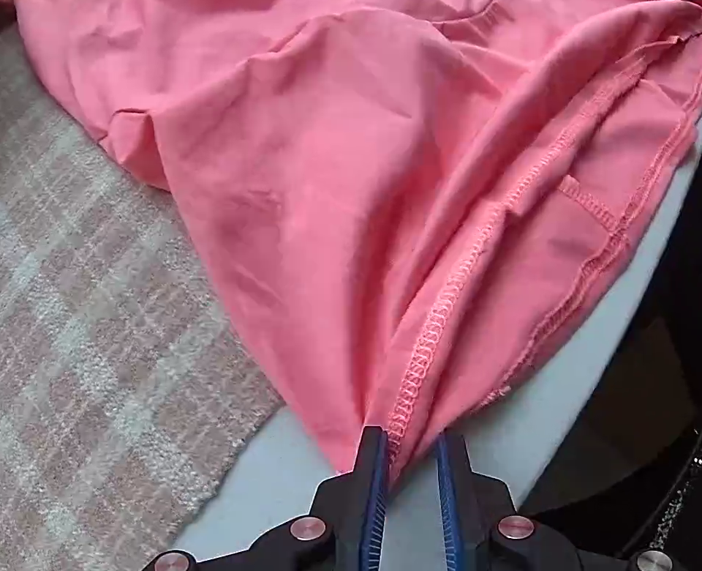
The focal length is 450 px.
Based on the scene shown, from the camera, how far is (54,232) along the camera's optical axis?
0.596ft

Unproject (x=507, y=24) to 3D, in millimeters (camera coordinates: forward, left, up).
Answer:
(203, -78, 143)

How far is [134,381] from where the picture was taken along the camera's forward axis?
162mm

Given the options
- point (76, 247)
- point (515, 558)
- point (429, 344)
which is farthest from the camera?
point (76, 247)

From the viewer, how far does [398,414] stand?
0.13 metres

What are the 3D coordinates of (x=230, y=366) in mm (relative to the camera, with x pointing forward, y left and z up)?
(160, 45, -29)

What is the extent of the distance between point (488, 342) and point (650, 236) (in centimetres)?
10.2

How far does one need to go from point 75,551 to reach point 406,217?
19.1 centimetres

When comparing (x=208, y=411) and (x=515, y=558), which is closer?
(x=515, y=558)

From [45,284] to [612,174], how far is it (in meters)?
0.26

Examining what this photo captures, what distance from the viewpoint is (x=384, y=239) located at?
0.16 meters

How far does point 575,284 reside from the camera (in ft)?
0.51

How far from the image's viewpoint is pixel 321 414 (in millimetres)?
146

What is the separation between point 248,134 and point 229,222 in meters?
0.04

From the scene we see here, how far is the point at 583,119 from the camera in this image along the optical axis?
6.96 inches

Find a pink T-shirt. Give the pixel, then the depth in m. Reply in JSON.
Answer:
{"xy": [351, 83], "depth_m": 0.177}

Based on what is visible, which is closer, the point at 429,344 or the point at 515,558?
the point at 515,558

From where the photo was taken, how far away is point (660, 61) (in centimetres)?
20.0
